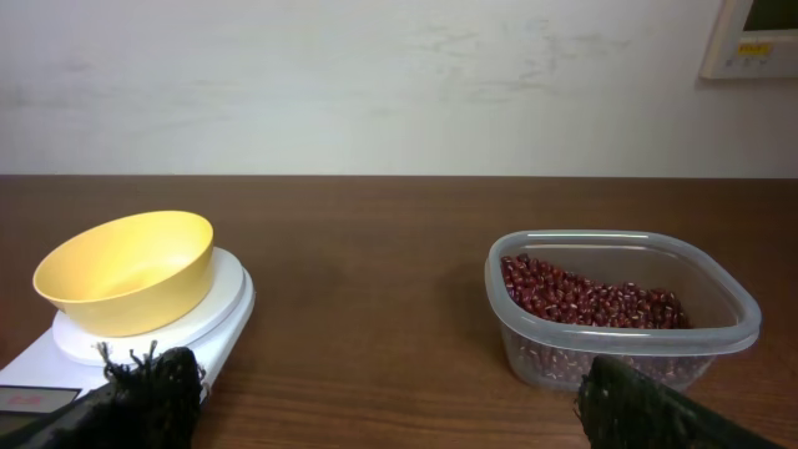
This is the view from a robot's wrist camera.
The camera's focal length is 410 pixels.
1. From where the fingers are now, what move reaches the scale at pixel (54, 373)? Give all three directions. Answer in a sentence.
The fingertips need to go 242 millimetres left, 142 millimetres down and 140 millimetres forward.
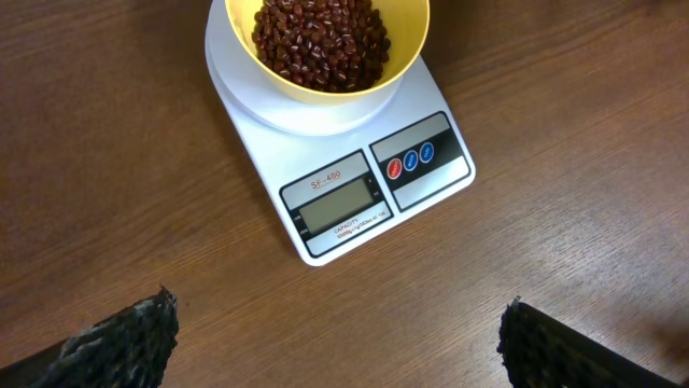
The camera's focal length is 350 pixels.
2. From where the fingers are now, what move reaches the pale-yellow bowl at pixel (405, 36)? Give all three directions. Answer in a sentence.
The fingertips need to go 40 millimetres right, 65 millimetres up and 182 millimetres forward.
